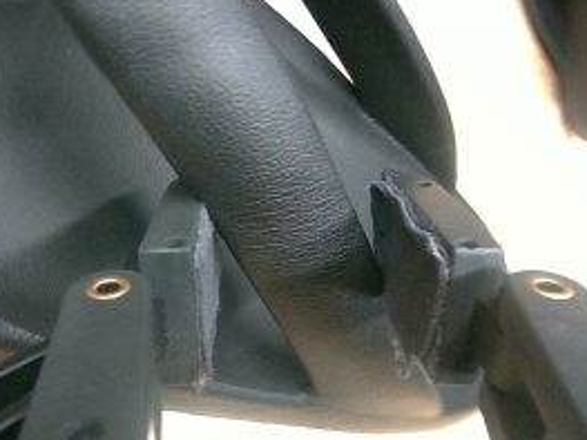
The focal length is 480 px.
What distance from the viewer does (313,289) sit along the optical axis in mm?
104

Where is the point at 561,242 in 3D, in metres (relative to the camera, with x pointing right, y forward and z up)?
(0.154, 0.287, -0.013)

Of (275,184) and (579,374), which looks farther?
(275,184)

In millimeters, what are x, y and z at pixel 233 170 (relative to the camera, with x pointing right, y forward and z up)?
(-12, 92, 9)

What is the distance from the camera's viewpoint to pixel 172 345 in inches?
3.33

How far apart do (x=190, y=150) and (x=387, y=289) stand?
52 mm

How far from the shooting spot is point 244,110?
0.290 ft

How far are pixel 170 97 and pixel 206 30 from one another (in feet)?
0.04

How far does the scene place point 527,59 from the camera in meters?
0.34

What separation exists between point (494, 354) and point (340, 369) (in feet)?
0.15

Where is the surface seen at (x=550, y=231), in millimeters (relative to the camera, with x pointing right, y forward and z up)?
(147, 285, -6)

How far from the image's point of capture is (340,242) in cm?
10.1

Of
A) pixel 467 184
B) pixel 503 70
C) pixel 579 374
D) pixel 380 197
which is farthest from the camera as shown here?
pixel 503 70

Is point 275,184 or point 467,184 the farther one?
point 467,184

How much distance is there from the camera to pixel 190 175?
0.09 meters

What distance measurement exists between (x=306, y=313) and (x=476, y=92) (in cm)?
23.4

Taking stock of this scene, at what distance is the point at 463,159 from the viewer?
0.27m

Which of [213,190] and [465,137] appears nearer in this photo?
[213,190]

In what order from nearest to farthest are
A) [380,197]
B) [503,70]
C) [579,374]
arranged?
[579,374]
[380,197]
[503,70]

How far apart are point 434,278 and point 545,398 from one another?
2.6cm

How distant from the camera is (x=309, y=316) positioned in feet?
0.35

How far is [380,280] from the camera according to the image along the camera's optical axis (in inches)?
4.30

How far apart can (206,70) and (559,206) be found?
275 mm
